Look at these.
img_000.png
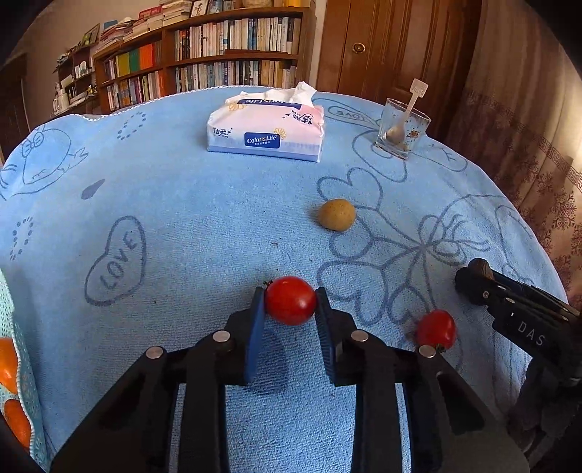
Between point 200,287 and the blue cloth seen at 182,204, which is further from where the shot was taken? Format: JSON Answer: {"estimate": "blue cloth seen at 182,204"}
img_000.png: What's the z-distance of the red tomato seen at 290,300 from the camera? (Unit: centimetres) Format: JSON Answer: {"estimate_cm": 11}
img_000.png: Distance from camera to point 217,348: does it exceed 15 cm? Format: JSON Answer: {"estimate": false}
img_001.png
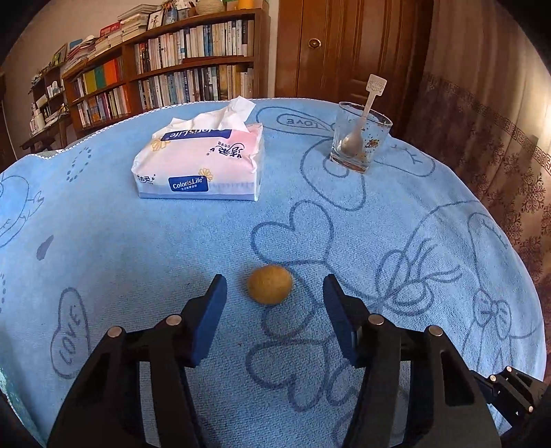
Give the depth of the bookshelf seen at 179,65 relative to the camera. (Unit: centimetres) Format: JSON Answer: {"estimate_cm": 81}
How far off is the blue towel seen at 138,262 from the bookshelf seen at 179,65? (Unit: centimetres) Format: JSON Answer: {"estimate_cm": 117}
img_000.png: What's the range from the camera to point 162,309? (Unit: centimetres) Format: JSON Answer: {"estimate_cm": 12}
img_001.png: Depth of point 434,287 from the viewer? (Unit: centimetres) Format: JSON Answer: {"estimate_cm": 14}
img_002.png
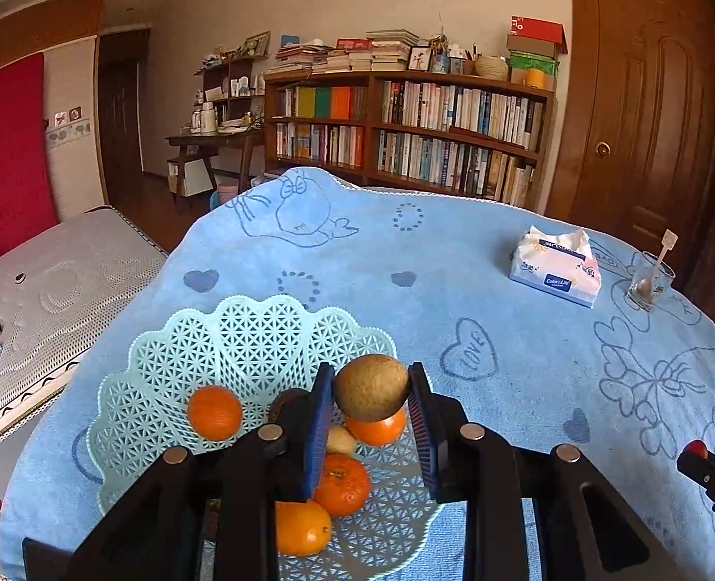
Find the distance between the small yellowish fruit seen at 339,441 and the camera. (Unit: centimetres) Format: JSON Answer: {"estimate_cm": 18}
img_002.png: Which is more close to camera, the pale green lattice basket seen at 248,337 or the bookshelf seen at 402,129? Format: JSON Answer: {"estimate": "pale green lattice basket"}
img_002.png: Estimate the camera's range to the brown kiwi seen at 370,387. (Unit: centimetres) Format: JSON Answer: {"estimate_cm": 11}
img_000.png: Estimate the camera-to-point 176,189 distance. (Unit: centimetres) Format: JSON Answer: {"estimate_cm": 19}
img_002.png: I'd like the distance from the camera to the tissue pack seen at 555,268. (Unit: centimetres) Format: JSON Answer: {"estimate_cm": 35}
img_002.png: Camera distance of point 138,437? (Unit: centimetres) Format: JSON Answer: {"estimate_cm": 15}
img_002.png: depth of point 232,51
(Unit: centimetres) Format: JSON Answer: {"estimate_cm": 186}
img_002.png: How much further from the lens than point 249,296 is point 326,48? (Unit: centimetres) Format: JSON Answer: {"estimate_cm": 104}
